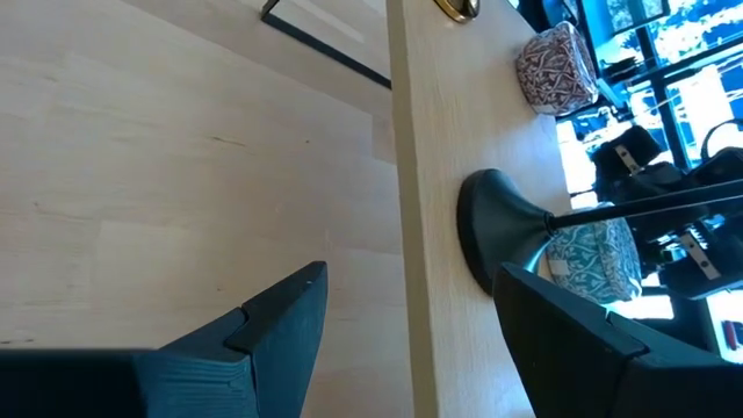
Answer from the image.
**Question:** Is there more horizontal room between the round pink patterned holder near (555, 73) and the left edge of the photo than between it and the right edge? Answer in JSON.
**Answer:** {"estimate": "yes"}

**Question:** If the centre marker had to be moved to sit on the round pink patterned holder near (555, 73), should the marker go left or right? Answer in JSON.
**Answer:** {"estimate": "right"}

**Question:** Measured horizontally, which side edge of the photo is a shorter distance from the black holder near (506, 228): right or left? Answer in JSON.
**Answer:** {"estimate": "right"}

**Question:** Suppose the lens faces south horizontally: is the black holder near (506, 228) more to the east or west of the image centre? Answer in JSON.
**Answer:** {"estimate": "west"}

